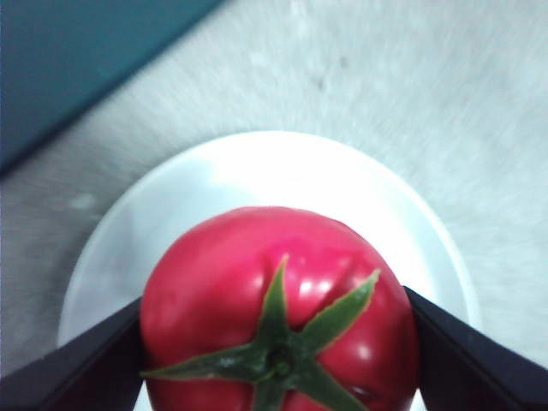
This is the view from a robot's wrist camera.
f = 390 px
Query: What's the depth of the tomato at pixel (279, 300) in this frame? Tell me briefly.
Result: The z-distance from the camera to the tomato at pixel (279, 300) is 0.098 m.
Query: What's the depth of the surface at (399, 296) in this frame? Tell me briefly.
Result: The z-distance from the camera to the surface at (399, 296) is 0.109 m.
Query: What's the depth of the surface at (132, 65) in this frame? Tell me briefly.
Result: The z-distance from the camera to the surface at (132, 65) is 0.214 m.
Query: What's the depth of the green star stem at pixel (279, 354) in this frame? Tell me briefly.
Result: The z-distance from the camera to the green star stem at pixel (279, 354) is 0.095 m.
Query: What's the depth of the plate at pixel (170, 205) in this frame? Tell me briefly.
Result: The z-distance from the camera to the plate at pixel (170, 205) is 0.194 m.
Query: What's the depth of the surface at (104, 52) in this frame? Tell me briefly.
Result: The z-distance from the camera to the surface at (104, 52) is 0.213 m.
